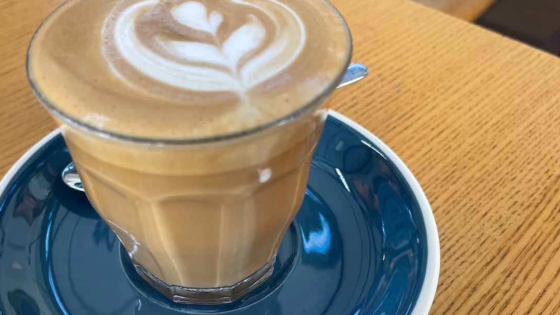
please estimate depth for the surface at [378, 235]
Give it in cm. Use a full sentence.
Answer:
Measured from the camera, the surface at [378, 235] is 24.8 cm away.
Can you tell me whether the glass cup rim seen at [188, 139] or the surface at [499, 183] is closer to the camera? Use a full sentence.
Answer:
Weighing the glass cup rim seen at [188, 139] against the surface at [499, 183] for camera distance, the nearer is the glass cup rim seen at [188, 139].
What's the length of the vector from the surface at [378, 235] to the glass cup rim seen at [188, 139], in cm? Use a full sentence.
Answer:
The estimated distance from the glass cup rim seen at [188, 139] to the surface at [378, 235] is 9.6 cm.
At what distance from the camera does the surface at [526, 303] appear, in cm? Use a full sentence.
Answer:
The estimated depth of the surface at [526, 303] from the camera is 23.6 cm.
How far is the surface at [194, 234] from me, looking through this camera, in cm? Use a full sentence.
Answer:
In camera coordinates, the surface at [194, 234] has a depth of 22.5 cm.
